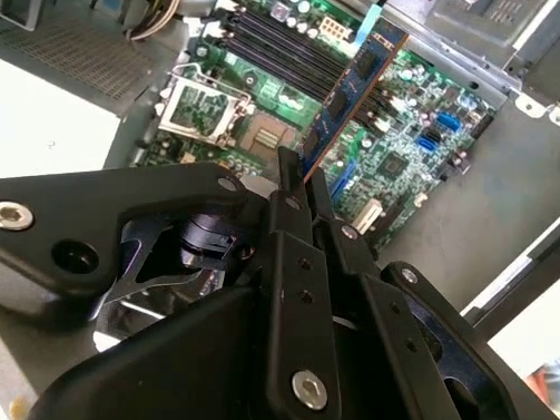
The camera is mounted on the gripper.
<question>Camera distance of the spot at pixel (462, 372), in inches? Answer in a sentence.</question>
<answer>Seen from the camera, the spot at pixel (462, 372) lies at a depth of 3.9 inches.</answer>
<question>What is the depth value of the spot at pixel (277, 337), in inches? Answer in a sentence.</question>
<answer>From the lens, the spot at pixel (277, 337) is about 2.8 inches away.</answer>
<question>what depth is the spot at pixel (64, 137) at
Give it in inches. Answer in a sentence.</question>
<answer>The spot at pixel (64, 137) is at a depth of 8.9 inches.</answer>
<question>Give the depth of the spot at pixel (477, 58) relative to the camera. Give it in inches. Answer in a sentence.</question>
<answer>Measured from the camera, the spot at pixel (477, 58) is 10.3 inches away.</answer>
